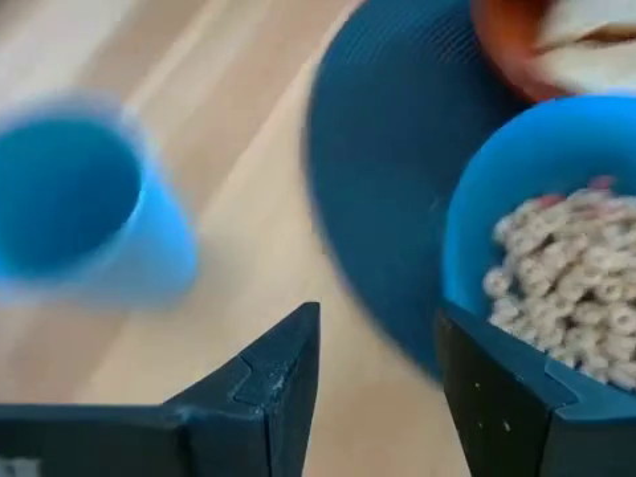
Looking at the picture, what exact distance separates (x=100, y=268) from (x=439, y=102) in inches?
9.10

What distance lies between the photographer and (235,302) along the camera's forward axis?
0.25 m

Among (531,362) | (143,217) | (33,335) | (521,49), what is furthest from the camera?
(521,49)

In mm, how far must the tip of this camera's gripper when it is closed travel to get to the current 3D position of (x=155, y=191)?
115

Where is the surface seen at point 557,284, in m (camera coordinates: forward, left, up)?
(0.227, -0.130, -0.025)

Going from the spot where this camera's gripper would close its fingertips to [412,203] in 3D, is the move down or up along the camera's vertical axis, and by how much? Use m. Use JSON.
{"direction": "up", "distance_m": 0.042}

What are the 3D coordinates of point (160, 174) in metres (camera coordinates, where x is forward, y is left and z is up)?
(0.284, 0.102, 0.042)

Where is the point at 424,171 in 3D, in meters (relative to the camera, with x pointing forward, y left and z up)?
(0.271, -0.068, 0.043)

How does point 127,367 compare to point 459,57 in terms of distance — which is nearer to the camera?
point 127,367

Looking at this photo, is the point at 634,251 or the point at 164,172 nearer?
the point at 634,251

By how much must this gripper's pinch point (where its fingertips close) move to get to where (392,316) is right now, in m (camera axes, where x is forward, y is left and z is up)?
(0.133, -0.028, -0.024)

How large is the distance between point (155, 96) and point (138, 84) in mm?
17

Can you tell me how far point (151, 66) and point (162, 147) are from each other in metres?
0.07

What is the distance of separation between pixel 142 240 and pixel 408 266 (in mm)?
147

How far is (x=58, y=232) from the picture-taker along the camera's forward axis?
21.0cm

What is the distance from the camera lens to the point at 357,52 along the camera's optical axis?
0.31 meters

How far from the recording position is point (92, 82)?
31.1 centimetres

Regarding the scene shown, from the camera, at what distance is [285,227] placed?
26.7cm

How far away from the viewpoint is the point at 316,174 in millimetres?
274

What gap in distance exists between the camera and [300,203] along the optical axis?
272mm

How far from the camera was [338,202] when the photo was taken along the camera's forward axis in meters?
0.27

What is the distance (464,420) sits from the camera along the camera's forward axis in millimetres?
85

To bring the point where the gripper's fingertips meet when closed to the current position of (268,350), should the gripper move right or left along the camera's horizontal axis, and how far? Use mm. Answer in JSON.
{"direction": "left", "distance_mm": 24}

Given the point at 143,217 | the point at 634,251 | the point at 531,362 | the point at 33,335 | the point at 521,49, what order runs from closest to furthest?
the point at 531,362
the point at 143,217
the point at 634,251
the point at 33,335
the point at 521,49

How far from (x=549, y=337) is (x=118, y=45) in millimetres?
347

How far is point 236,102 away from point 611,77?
9.53 inches
